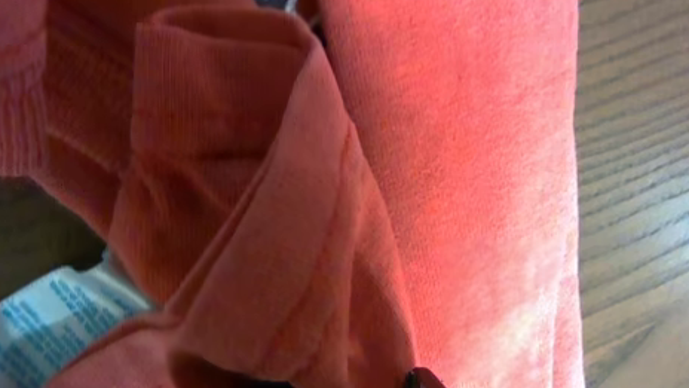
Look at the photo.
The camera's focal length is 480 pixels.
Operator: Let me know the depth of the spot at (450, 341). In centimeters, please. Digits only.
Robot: 9.8
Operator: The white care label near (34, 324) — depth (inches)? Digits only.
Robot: 3.5
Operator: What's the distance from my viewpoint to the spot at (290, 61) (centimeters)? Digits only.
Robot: 8.2
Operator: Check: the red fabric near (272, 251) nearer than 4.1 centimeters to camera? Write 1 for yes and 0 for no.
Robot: 0
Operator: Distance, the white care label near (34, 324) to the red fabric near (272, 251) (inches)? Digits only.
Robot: 2.0
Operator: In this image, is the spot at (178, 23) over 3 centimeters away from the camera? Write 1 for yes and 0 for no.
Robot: 1
